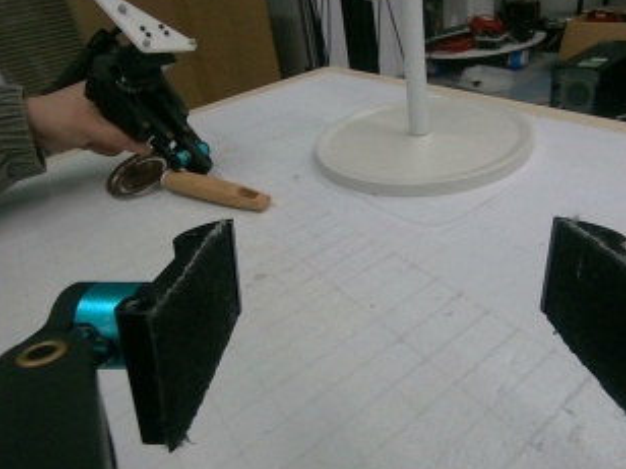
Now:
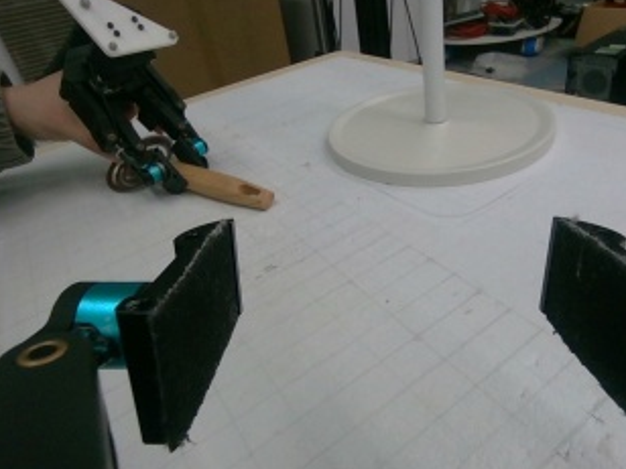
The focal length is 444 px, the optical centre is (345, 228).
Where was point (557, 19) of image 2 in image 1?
[542, 33]
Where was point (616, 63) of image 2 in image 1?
[598, 76]
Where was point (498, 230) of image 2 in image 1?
[479, 237]
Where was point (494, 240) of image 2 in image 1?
[475, 246]
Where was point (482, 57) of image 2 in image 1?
[469, 71]
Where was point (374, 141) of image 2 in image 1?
[361, 153]
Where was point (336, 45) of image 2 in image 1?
[325, 61]
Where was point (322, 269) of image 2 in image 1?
[310, 276]
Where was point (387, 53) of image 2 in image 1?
[375, 68]
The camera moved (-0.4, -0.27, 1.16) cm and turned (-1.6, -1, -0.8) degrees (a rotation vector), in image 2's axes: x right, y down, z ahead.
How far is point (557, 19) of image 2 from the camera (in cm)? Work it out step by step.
Match in image 1: (542, 33)
Lens distortion: small
With the camera's turn undone = (542, 33) rotated by (1.6, 1, 0.8) degrees = (557, 19)
Shift in x = 557 - 557 = 0 px, too small to triangulate
Estimated depth ~ 272.3 cm
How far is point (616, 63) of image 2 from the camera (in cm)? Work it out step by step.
Match in image 1: (598, 76)
Lens distortion: small
With the camera's turn undone = (598, 76) rotated by (1.6, 1, 0.8) degrees = (613, 64)
Shift in x = 613 - 616 = -3 px, too small to triangulate
Estimated depth ~ 138.3 cm
